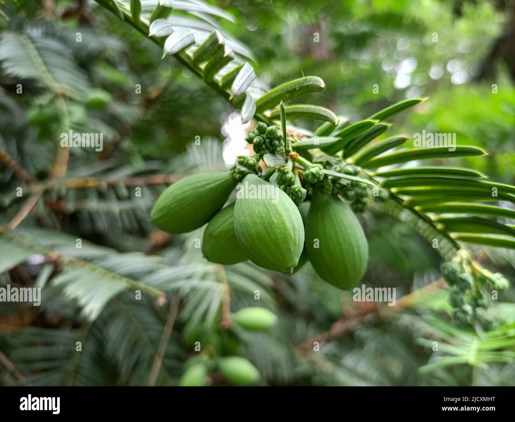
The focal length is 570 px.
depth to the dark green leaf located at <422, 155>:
149 millimetres
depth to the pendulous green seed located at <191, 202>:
143 millimetres
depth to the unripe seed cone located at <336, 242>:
138 millimetres
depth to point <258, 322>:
220 millimetres
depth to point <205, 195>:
143 millimetres
